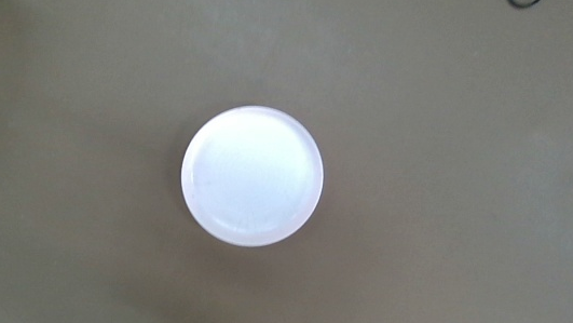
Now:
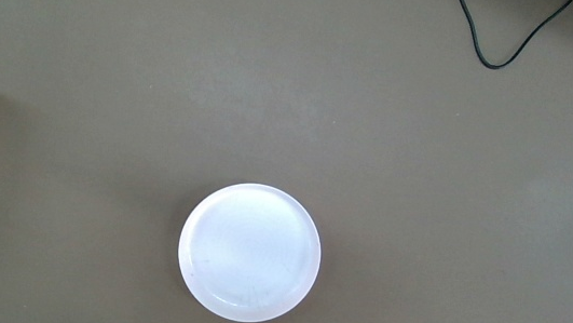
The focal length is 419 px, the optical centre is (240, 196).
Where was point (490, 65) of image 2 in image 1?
[516, 3]
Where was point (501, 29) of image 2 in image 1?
out of view
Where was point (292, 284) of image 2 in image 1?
[291, 212]
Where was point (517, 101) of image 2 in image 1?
[537, 44]
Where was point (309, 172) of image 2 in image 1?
[319, 100]
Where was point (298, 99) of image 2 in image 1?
[315, 23]
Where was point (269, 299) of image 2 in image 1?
[267, 225]
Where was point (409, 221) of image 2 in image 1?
[412, 159]
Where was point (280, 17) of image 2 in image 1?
out of view
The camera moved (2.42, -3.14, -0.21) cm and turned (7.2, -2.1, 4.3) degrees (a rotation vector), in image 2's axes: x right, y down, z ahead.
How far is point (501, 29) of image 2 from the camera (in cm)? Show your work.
Same point in image 1: out of view, so can't triangulate
Depth ≈ 52.5 cm
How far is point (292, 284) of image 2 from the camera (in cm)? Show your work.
Same point in image 1: (291, 212)
Lens distortion: small
With the camera's turn undone = (291, 212) rotated by (-7.2, 2.1, -4.3) degrees = (310, 261)
Parallax in y = 261 - 284 = -23 px
Pixels from centre = 261 - 196 = 65 px
Depth = (focal length · move down - pixels from centre · move ahead) / parallax = (419 · (-3.14) - 65 · (-0.21)) / (-23) = (-1315.66 - (-13.65)) / (-23) = -1302.01 / (-23) = 56.6 cm
